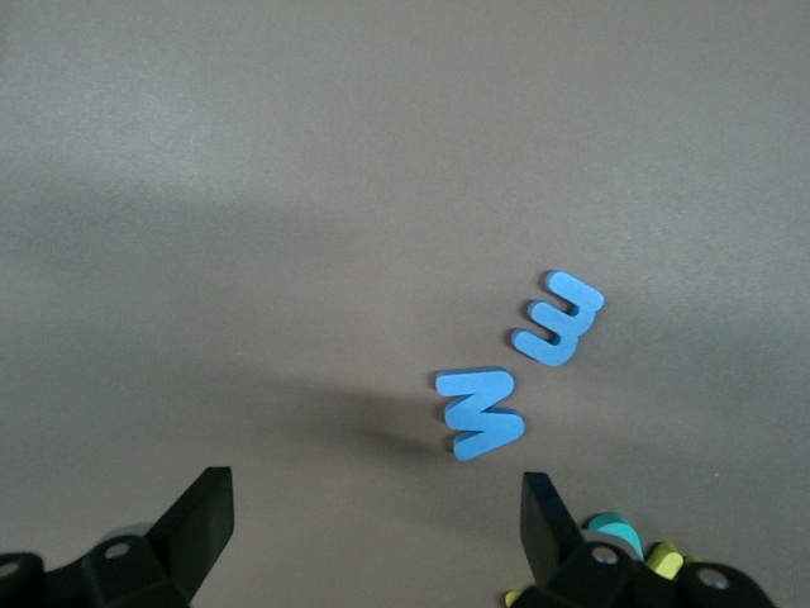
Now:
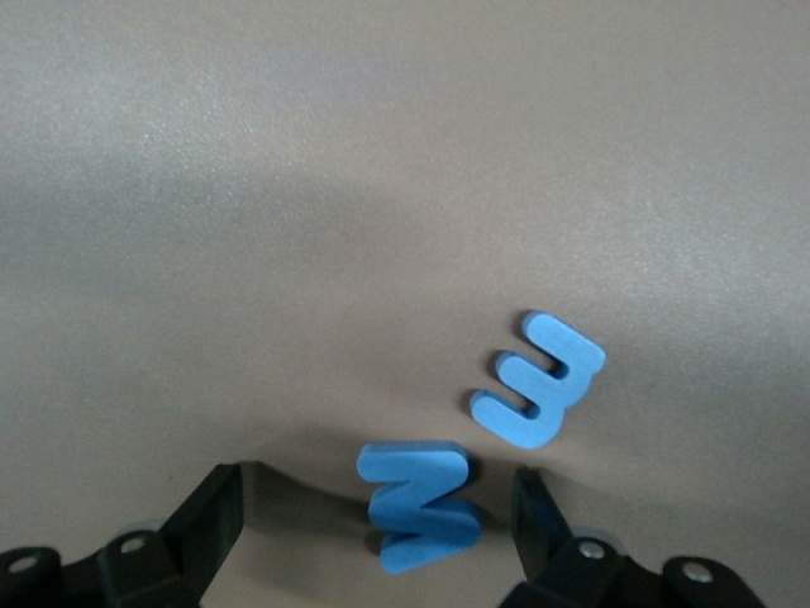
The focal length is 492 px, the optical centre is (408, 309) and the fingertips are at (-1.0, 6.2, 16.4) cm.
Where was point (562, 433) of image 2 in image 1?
[577, 354]
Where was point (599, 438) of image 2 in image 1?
[603, 358]
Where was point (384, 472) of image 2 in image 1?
[455, 389]
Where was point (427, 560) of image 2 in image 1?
[487, 449]
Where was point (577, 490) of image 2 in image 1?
[590, 395]
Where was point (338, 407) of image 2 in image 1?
[407, 348]
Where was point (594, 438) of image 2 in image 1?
[599, 358]
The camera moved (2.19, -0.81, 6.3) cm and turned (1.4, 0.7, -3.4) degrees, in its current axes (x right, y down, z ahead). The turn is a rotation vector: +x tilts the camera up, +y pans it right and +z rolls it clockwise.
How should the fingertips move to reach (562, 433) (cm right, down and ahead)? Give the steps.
In image 1: (577, 354)
Lens distortion: small
Without the rotation = (577, 354) rotated by (-1.4, -0.7, 3.4) degrees = (567, 376)
Shift in y = 376 − 433 = -57 px
Pixels from centre = 376 − 309 = 67 px
Depth = (focal length × move down − pixels from centre × move ahead) / shift = (492 × (-0.81) − 67 × 6.3) / (-57) = (-398.52 − 422.1) / (-57) = -820.62 / (-57) = 14.4 cm
Right of the camera = (x − centre x) × depth / focal length = (562 − 408) × 14.4 / 492 = 4.5 cm
Down from the camera = (y − centre y) × depth / focal length = (433 − 309) × 14.4 / 492 = 3.6 cm
From the fingertips = (right, down, depth) − fingertips = (4.5, 3.6, 14.4) − (-1.0, 6.2, 16.4) = (5.5, -2.6, -2.0) cm
Between the fingers? no
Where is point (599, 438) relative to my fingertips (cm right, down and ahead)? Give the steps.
In image 1: (603, 358)
Lens distortion: small
Without the rotation = (603, 358) rotated by (-1.4, -0.7, 3.4) degrees = (593, 381)
Shift in y = 381 − 438 = -57 px
Pixels from centre = 381 − 309 = 72 px
Depth = (focal length × move down − pixels from centre × move ahead) / shift = (492 × (-0.81) − 72 × 6.3) / (-57) = (-398.52 − 453.6) / (-57) = -852.12 / (-57) = 14.9 cm
Right of the camera = (x − centre x) × depth / focal length = (599 − 408) × 14.9 / 492 = 5.8 cm
Down from the camera = (y − centre y) × depth / focal length = (438 − 309) × 14.9 / 492 = 3.9 cm
From the fingertips = (right, down, depth) − fingertips = (5.8, 3.9, 14.9) − (-1.0, 6.2, 16.4) = (6.8, -2.3, -1.5) cm
Between the fingers? no
